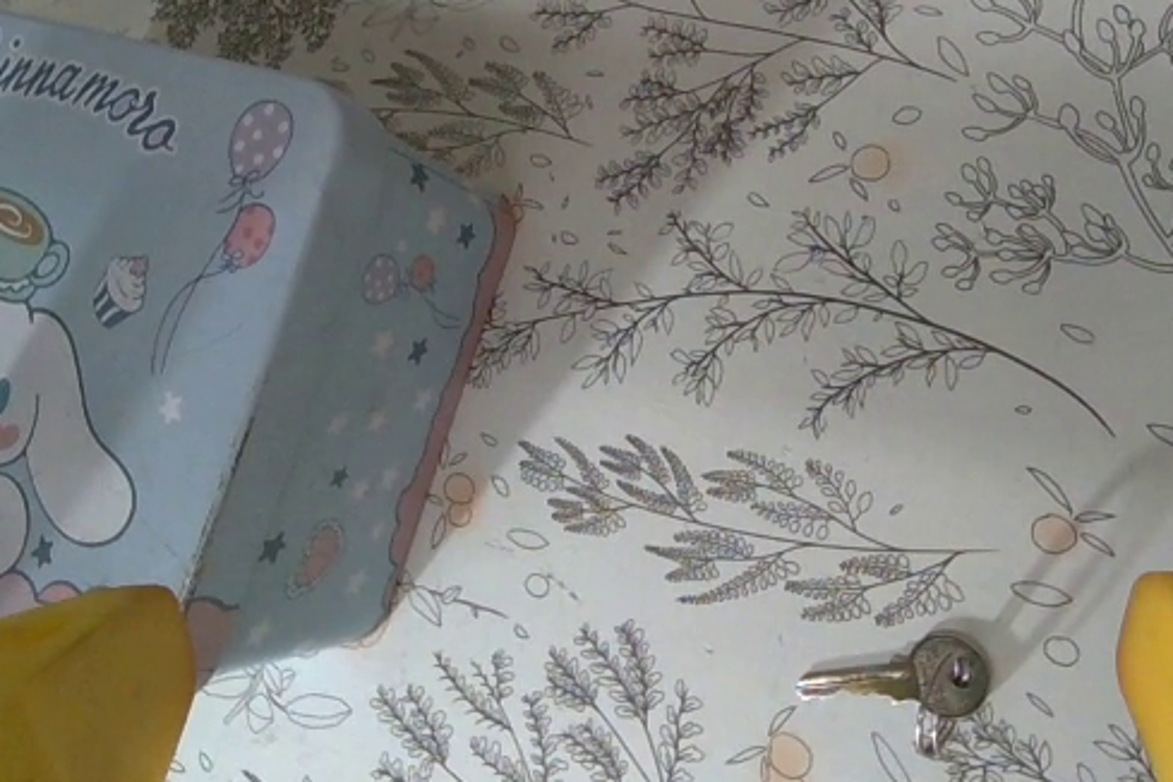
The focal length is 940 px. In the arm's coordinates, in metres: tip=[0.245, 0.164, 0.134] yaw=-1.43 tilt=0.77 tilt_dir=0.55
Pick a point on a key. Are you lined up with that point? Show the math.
Key: pixel (903, 677)
Spot straight below the gripper: (853, 565)
Gap right in the image ≈ 0.009 m
Gap up in the image ≈ -0.022 m
Image right, in the arm's axes = (cos(yaw), sin(yaw)) = (cos(-1.43), sin(-1.43)) = (0.140, -0.990)
Image up, in the arm's axes = (-sin(yaw), cos(yaw)) = (0.990, 0.140)
Move = gap right * image right + gap up * image up = 0.009 * (0.140, -0.990) + (-0.022) * (0.990, 0.140) = (-0.021, -0.012) m
Target = tip + move = (0.245, 0.164) + (-0.021, -0.012) = (0.224, 0.152) m
Distance to move = sqrt((-0.021)^2 + (-0.012)^2) = 0.024 m
Lined up (within 0.02 m)? 0.024 >= 0.02, so no
